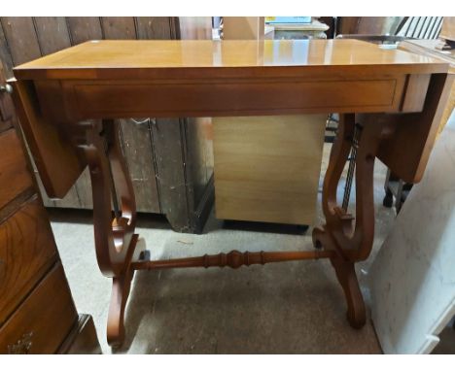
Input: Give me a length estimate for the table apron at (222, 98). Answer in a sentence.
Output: At full length, the table apron at (222, 98) measures close to 75.8 centimetres.
